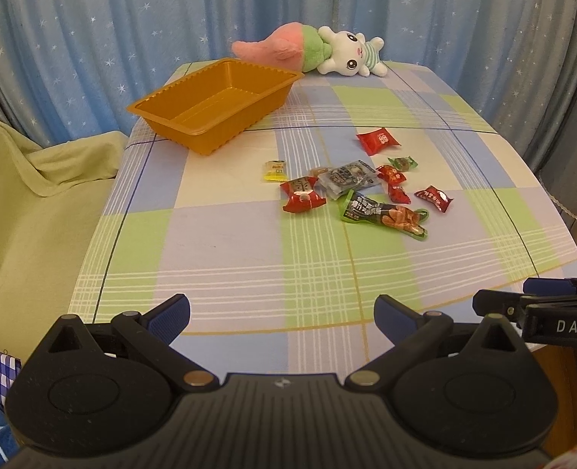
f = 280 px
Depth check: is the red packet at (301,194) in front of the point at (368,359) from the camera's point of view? no
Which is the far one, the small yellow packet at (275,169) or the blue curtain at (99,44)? The blue curtain is further.
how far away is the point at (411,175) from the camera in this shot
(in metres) Approximately 0.406 m.
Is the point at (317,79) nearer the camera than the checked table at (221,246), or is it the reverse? The checked table at (221,246) is in front.
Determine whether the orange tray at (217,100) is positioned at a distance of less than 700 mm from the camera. yes
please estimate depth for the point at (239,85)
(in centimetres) Its depth is about 55.2 cm.
